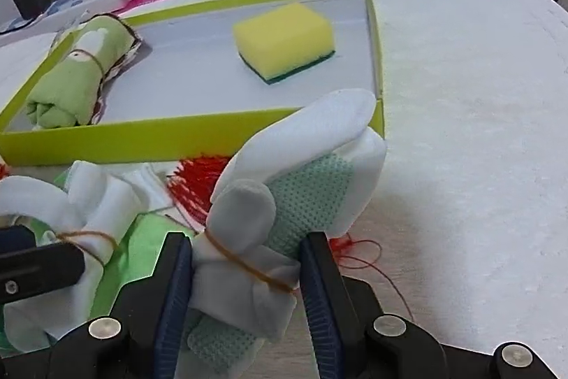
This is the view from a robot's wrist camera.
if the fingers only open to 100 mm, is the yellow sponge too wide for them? no
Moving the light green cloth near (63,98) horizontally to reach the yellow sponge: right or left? right
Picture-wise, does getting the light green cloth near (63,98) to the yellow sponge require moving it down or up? up
